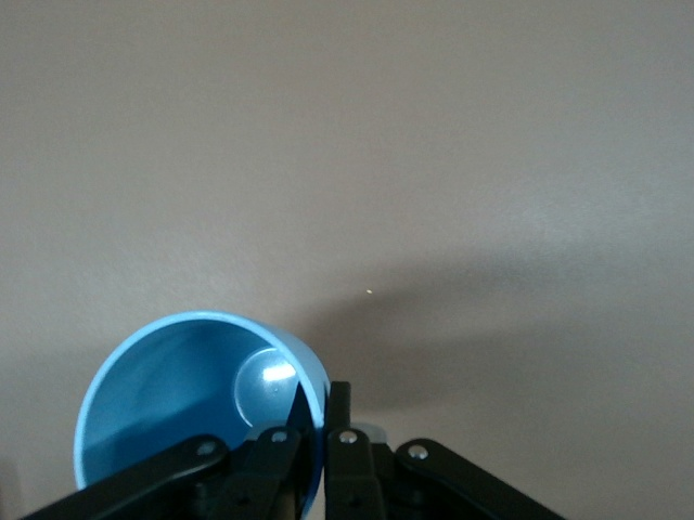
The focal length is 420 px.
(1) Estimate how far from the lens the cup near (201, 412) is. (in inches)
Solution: 7.5 in
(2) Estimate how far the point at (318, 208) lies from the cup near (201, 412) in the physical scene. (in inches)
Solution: 6.1 in
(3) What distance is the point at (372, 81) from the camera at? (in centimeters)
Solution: 30.2 cm
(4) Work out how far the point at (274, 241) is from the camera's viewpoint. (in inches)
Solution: 11.5 in
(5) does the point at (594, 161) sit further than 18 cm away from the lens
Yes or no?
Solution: Yes
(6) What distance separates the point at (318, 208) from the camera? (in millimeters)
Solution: 294 mm
